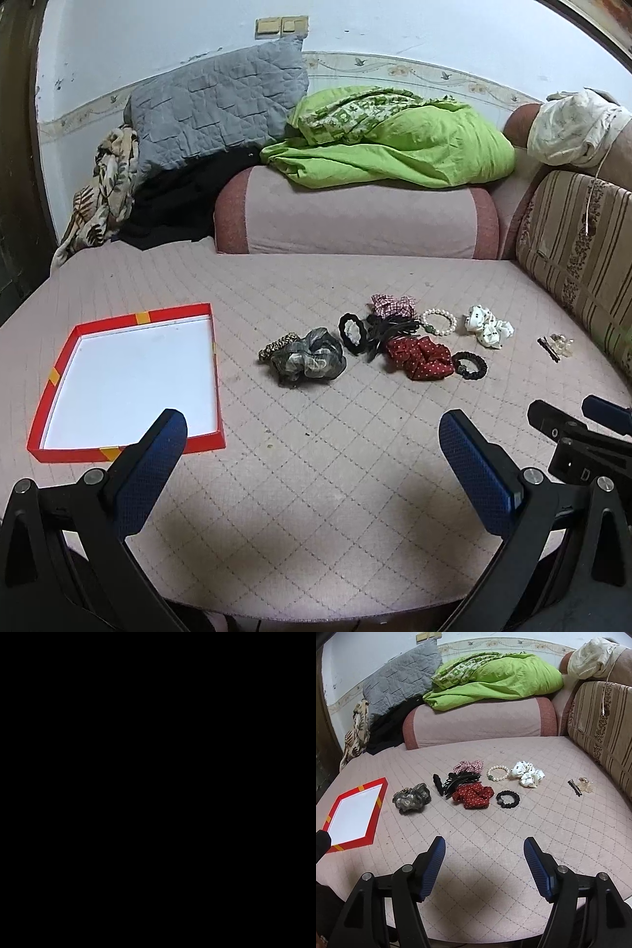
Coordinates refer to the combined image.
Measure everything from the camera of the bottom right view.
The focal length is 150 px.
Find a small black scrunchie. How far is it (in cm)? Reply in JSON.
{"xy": [508, 799], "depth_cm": 35.7}
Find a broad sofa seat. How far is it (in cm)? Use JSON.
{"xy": [486, 826], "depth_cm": 30.4}
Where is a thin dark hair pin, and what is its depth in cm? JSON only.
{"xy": [574, 787], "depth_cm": 35.2}
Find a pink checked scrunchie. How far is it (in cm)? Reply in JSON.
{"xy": [468, 767], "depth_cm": 39.2}
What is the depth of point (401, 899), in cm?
5.0
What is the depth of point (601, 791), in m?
0.331
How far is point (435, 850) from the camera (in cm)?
9.6
